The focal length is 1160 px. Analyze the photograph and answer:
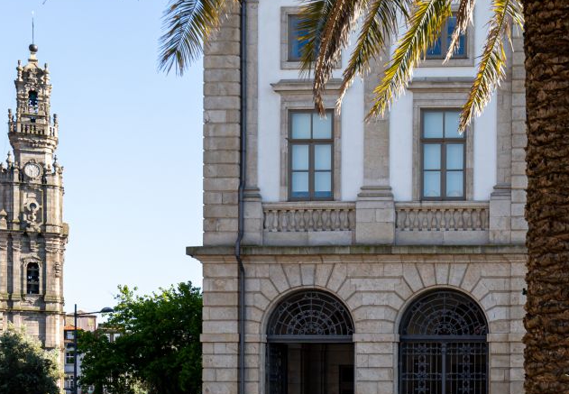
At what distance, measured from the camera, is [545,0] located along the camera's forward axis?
25.0 feet

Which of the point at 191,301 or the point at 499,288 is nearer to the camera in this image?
the point at 499,288

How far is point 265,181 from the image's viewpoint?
26.7 meters

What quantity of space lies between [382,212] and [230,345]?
181 inches

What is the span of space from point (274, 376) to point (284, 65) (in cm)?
730

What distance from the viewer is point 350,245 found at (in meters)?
26.3

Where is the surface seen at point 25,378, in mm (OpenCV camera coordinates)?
(-15547, 10882, 68598)

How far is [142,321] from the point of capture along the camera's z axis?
2619 inches

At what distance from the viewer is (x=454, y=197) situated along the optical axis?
26.6m

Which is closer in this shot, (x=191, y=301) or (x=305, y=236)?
(x=305, y=236)

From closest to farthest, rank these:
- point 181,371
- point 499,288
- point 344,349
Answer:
point 499,288, point 344,349, point 181,371

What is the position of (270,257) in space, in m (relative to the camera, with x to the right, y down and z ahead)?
(-0.33, 1.38, 26.32)

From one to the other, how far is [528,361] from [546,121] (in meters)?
1.53

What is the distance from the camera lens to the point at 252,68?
88.1ft

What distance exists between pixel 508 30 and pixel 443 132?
1169cm

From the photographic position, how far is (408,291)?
2623cm

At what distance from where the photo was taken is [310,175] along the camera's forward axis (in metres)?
26.8

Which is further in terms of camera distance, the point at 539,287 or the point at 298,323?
the point at 298,323

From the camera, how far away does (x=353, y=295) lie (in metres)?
26.2

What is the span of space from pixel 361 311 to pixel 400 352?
4.44 ft

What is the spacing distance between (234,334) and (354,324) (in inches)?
108

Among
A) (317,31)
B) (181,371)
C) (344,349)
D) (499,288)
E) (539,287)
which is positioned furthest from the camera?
(181,371)

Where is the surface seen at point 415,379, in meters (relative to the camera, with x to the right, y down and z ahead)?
(3.00, 4.18, 26.54)
